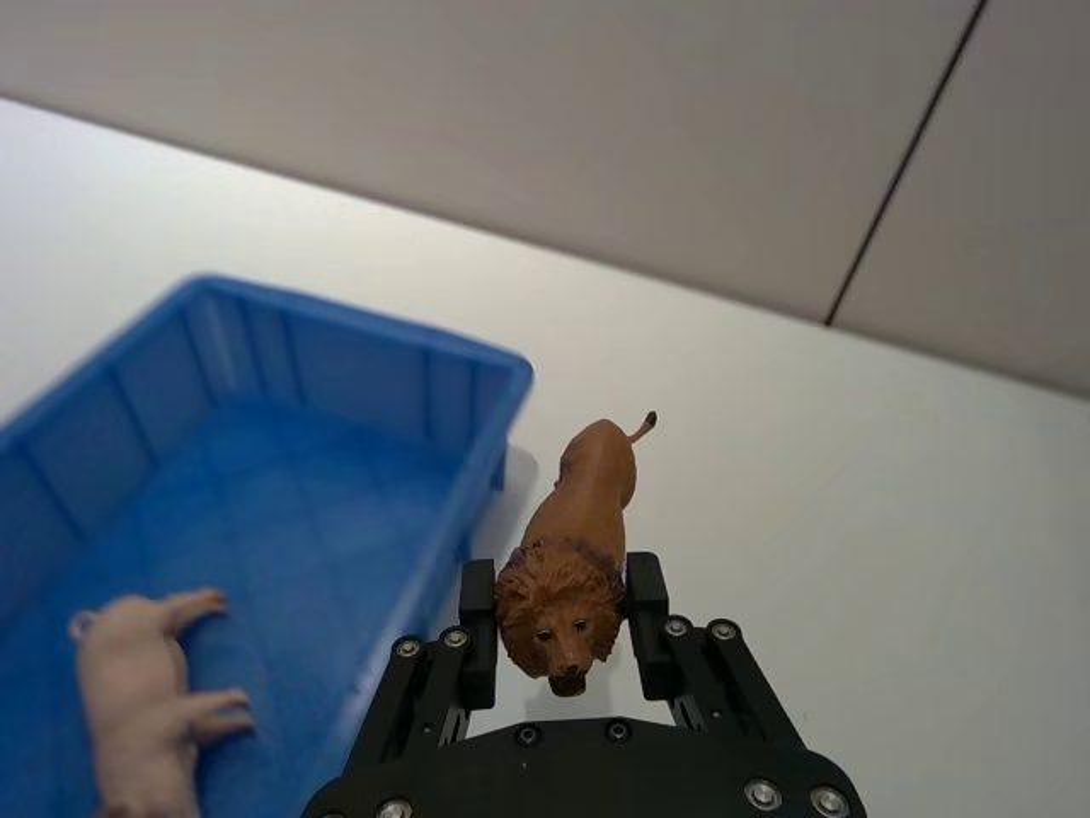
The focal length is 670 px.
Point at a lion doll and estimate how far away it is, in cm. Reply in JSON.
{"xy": [576, 510], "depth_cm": 17.4}
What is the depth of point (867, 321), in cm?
46.2
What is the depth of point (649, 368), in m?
0.421
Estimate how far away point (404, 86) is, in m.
0.471
